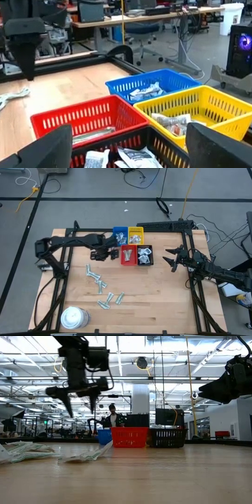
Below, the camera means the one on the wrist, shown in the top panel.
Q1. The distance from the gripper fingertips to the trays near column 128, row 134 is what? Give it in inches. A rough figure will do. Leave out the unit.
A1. 8

